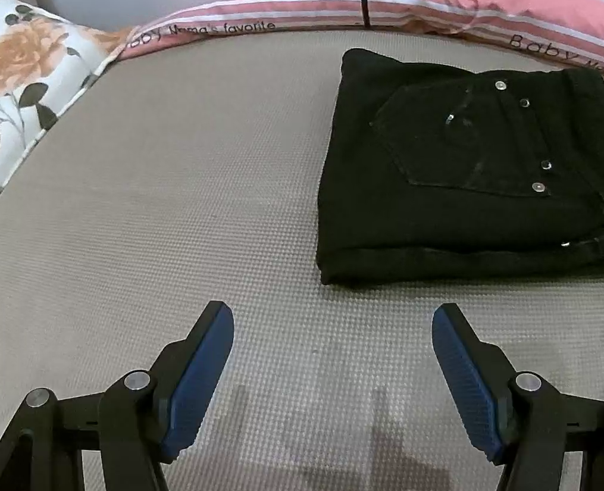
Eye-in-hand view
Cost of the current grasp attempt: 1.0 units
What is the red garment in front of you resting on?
The garment is black, not red, and it rests on a beige textured surface.
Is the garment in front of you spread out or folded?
It is folded.
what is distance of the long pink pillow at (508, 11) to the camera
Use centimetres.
30.5
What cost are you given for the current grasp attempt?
1.0 units
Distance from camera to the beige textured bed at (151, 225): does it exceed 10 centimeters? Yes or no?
yes
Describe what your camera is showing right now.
Between and beyond my two gripper fingers, a folded black garment lies on a beige textured surface, with pink striped fabric and a floral cushion along the far edge.
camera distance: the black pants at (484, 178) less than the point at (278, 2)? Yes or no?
yes
